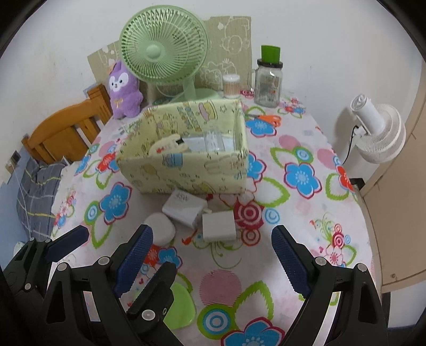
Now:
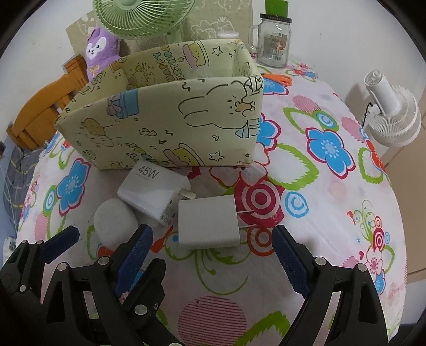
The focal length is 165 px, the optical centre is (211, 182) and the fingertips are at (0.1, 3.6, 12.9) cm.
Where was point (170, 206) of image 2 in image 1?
[197, 217]
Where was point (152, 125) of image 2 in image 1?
[188, 172]
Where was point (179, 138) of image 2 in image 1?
[202, 178]
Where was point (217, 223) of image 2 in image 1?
[224, 226]
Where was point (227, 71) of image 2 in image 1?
[230, 123]
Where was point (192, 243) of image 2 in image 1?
[210, 238]
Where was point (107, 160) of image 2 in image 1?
[151, 187]
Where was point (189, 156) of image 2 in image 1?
[207, 188]
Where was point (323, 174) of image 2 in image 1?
[293, 197]
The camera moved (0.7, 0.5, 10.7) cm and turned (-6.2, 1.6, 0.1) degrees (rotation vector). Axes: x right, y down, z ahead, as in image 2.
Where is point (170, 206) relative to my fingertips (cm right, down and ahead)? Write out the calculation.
Same point in image 1: (197, 217)
Lens distortion: small
Corrected for the turn = (197, 217) rotated by (6.2, -1.6, -0.1) degrees = (193, 199)
Shift in x = 193 - 170 = 23 px
Pixels from centre = 193 - 211 = -18 px
Depth = (focal length × move right - pixels from centre × move ahead) / shift = (165 × 0.7 - (-18) × 10.7) / 23 = (115.5 - (-192.6)) / 23 = 308.1 / 23 = 13.4 cm
Right of the camera ≈ -3.5 cm
Down from the camera ≈ 2.0 cm
From the fingertips = (right, down, depth) - fingertips = (-3.5, 2.0, 13.4) - (0.1, 3.6, 12.9) = (-3.6, -1.6, 0.5) cm
Between the fingers? maybe
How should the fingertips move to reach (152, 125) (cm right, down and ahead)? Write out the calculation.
Same point in image 1: (188, 172)
Lens distortion: too large to triangulate
Estimated depth ≈ 11.2 cm
Right of the camera ≈ -4.4 cm
Down from the camera ≈ -4.2 cm
From the fingertips = (right, down, depth) - fingertips = (-4.4, -4.2, 11.2) - (0.1, 3.6, 12.9) = (-4.5, -7.8, -1.7) cm
Between the fingers? no
